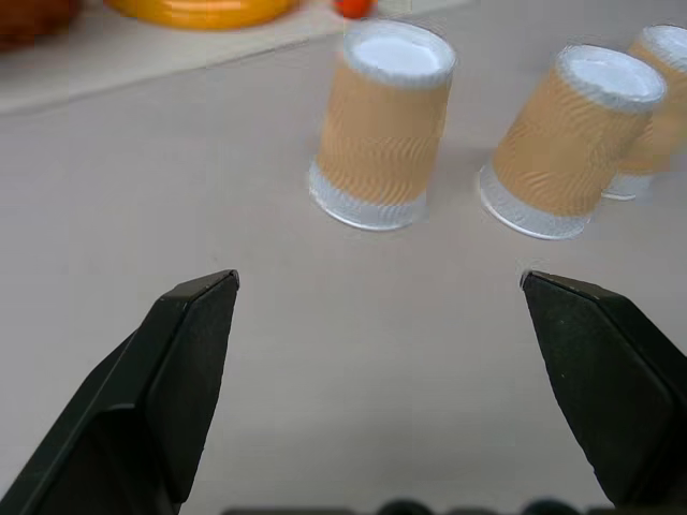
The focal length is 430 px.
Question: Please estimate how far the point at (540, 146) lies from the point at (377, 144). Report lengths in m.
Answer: 0.090 m.

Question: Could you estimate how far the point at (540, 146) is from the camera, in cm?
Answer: 21.9 cm.

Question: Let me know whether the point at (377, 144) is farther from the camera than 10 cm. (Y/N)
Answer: Y.

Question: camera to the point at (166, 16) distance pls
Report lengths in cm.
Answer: 32.9 cm.

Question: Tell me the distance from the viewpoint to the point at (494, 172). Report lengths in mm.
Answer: 254 mm.

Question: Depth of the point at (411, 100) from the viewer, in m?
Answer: 0.183 m.

